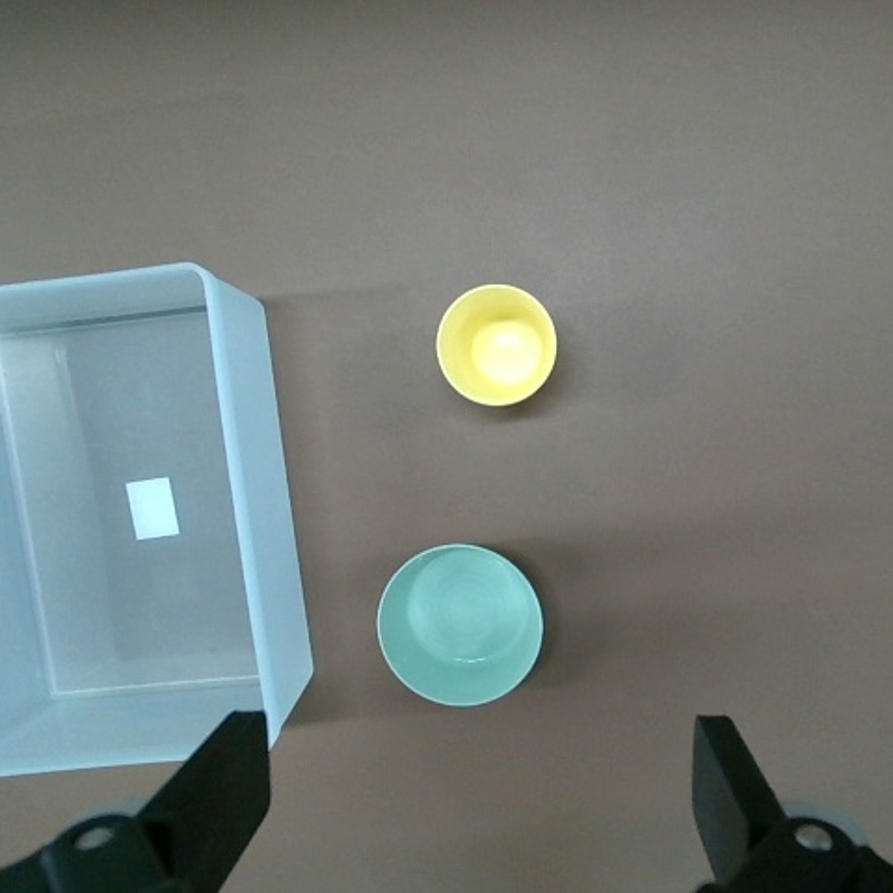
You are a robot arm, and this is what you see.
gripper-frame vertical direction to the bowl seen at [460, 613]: down
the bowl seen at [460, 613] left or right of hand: left
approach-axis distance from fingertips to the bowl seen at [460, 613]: 0.39 metres
